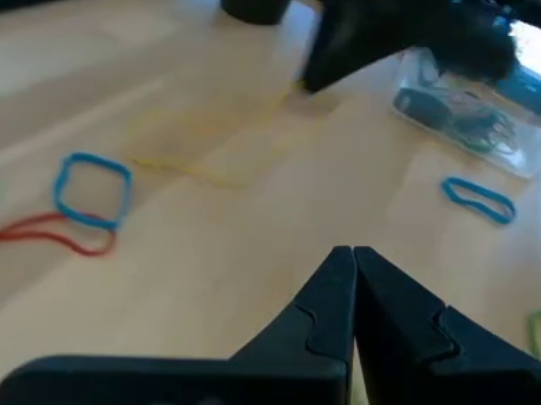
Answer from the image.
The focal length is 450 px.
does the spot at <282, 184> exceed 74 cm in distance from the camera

No

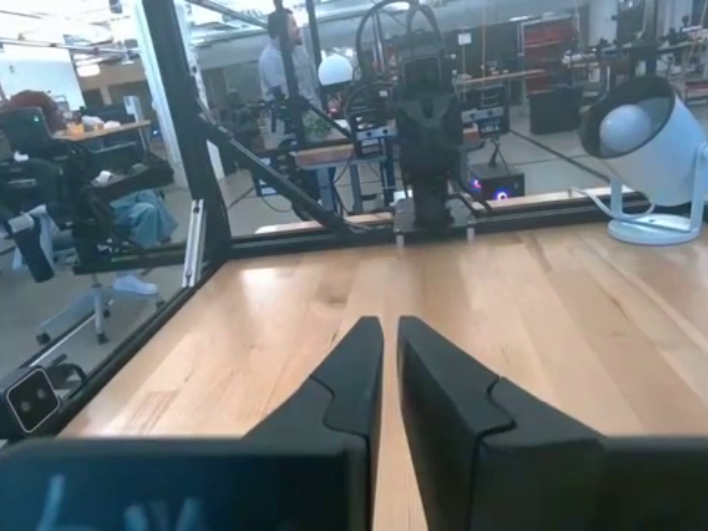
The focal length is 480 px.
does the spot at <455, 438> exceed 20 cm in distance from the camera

No

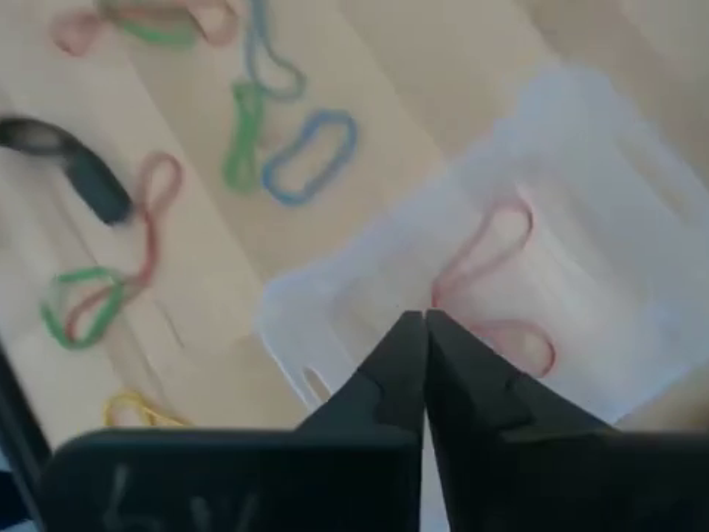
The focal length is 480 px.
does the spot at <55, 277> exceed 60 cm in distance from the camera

No

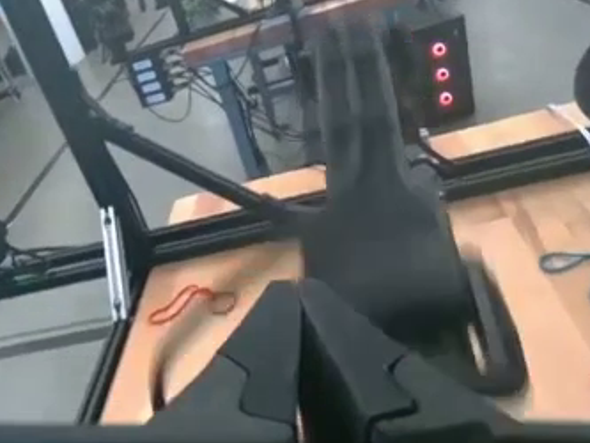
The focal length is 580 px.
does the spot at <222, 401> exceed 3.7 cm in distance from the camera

Yes

